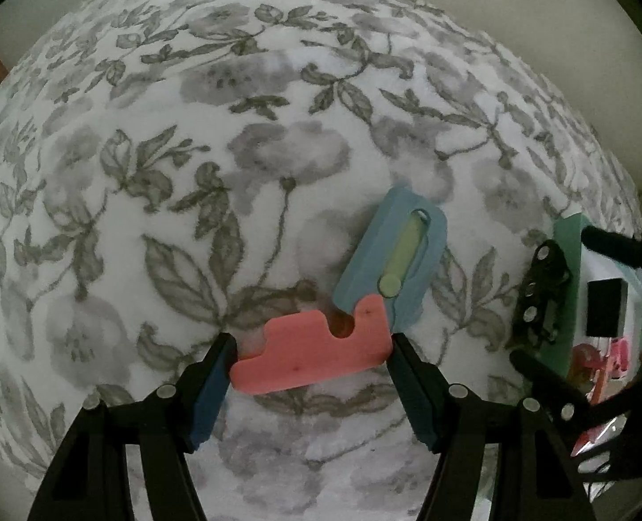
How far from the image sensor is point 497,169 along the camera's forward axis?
0.526 feet

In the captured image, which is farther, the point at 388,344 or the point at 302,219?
the point at 302,219

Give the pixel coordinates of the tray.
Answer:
(570,247)

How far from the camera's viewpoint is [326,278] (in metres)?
0.130

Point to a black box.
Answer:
(605, 306)

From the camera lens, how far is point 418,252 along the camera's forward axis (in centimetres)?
12.3

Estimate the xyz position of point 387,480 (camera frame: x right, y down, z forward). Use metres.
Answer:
(0.039, 0.123, 0.113)

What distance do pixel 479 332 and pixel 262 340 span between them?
0.400ft

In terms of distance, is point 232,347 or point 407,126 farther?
point 407,126

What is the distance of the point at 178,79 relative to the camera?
13.5 cm

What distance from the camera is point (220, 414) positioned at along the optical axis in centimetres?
11.1

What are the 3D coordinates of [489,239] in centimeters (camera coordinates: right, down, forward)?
(10.7, -1.4, 14.9)

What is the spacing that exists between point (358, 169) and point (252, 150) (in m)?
0.060

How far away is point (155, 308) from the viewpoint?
0.116 m

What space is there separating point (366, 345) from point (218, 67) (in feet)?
0.617

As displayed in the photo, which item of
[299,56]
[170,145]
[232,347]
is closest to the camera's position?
[232,347]

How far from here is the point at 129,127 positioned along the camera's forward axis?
130 millimetres

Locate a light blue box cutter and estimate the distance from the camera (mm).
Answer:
(394,257), 121 mm

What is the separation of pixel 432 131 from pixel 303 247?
11.8 cm

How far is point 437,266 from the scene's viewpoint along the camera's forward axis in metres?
0.140
